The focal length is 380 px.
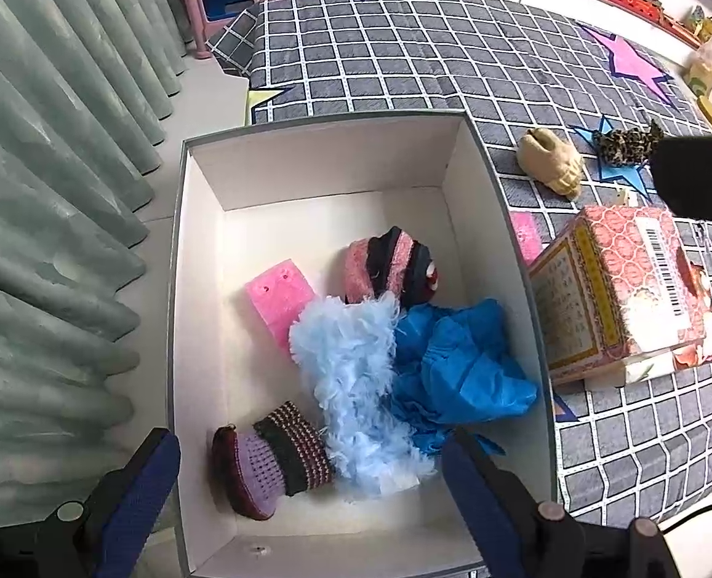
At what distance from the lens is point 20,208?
0.465 metres

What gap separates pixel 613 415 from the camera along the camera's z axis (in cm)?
26.6

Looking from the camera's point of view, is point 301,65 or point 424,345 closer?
point 424,345

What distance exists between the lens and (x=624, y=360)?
0.504 feet

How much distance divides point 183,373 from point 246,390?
0.077 m

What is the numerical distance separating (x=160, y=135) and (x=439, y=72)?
0.980 m

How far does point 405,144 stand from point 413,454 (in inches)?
8.64

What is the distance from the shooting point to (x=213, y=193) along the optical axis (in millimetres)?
294

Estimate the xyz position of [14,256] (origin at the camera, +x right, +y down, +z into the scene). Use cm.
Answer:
(-57.9, -7.9, 45.2)

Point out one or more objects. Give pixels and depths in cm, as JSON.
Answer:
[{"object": "white box", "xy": [196, 342], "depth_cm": 22.2}]

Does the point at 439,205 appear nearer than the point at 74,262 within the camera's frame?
Yes

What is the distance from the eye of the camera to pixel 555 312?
0.660 ft

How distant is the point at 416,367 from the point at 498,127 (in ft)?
0.971

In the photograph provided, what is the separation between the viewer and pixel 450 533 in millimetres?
205

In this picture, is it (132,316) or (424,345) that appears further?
(132,316)

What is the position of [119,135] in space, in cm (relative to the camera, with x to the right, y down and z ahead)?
(-60.7, -43.3, 80.4)

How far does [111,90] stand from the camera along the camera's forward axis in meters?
0.707

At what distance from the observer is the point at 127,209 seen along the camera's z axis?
2.693 ft
